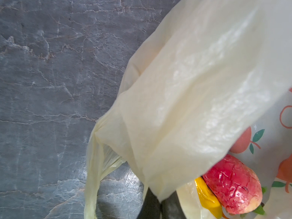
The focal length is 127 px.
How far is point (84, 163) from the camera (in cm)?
13.0
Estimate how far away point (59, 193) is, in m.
0.125
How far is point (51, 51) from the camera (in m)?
0.126
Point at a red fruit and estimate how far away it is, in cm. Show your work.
Pixel: (233, 186)
Opposite edges: (217, 199), (254, 172)
Apparent size = √((254 - 217)² + (199 - 172)²) = 46 px
Physical size ≈ 4.6 cm
Depth = focal length · physical size / apparent size = 127 · 4.6 / 46 = 12.7 cm
